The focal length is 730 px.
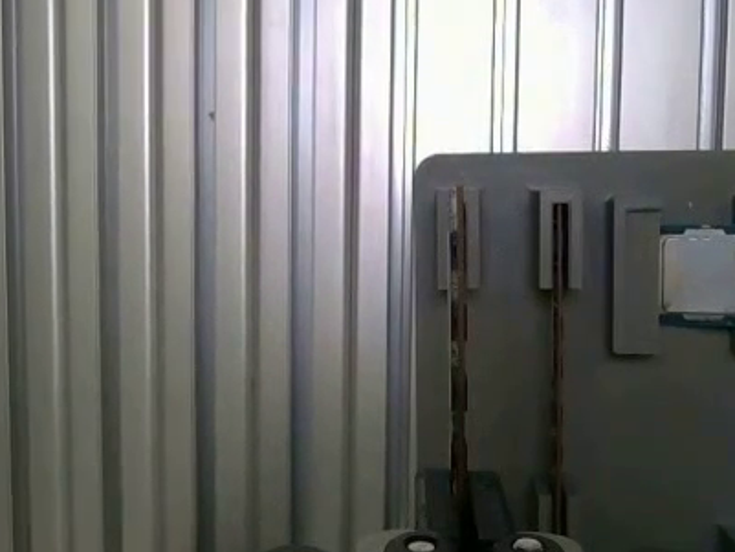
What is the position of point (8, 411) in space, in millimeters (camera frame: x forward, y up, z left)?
(306, -56, 148)

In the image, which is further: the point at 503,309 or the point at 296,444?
the point at 296,444

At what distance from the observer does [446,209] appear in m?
0.27

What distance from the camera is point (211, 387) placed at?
0.972 ft

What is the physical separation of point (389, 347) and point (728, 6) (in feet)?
0.60

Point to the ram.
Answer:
(460, 353)

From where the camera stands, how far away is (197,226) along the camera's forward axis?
0.29 metres

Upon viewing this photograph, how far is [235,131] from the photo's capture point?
11.29 inches

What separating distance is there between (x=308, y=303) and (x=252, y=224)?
38 millimetres

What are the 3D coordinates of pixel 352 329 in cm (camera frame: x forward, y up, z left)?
(28.8, -2.1, 0.6)

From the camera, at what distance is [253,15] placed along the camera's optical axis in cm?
28.3

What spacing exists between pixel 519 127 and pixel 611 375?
0.330 ft

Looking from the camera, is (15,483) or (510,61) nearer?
(510,61)

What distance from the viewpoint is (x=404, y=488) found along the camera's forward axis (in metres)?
0.29

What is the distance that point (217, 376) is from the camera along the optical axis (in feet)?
0.97

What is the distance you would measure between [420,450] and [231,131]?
0.477 ft

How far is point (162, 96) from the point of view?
11.39 inches

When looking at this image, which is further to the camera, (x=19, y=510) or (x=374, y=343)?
(x=19, y=510)
